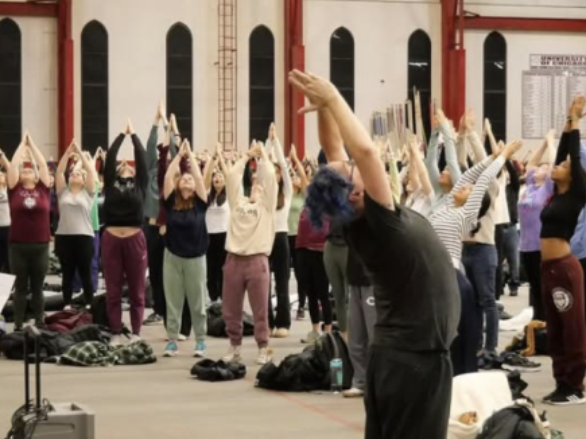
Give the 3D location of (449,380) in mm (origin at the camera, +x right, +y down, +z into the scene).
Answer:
(575, 595, 4612)

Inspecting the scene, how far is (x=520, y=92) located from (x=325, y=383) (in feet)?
65.2

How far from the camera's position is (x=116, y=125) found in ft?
84.9

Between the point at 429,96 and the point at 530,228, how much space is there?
15.9 metres

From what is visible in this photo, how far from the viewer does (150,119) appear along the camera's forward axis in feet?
86.1

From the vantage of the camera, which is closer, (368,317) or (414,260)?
(414,260)

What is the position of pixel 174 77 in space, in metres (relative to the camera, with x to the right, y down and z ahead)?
(-2.55, -3.06, 26.31)

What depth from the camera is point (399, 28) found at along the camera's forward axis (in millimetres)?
27548

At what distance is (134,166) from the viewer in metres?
12.2

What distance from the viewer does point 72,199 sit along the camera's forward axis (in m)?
12.2

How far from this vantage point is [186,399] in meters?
9.07

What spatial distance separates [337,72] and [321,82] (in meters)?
22.9

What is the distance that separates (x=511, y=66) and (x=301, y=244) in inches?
682

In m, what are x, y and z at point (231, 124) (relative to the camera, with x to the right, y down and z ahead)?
(-1.34, -2.05, 26.48)

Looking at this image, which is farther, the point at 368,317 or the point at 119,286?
the point at 119,286

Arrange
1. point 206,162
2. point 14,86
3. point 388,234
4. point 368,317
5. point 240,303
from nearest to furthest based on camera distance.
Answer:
point 388,234, point 368,317, point 240,303, point 206,162, point 14,86

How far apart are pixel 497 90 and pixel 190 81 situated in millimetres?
7066

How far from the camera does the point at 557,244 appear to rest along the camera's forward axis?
8.67 metres

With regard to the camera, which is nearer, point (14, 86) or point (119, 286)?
point (119, 286)

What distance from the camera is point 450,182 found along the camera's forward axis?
935cm

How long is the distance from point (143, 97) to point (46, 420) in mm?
21457

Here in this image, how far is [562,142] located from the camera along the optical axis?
854 centimetres

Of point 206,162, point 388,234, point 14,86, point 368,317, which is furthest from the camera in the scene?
point 14,86
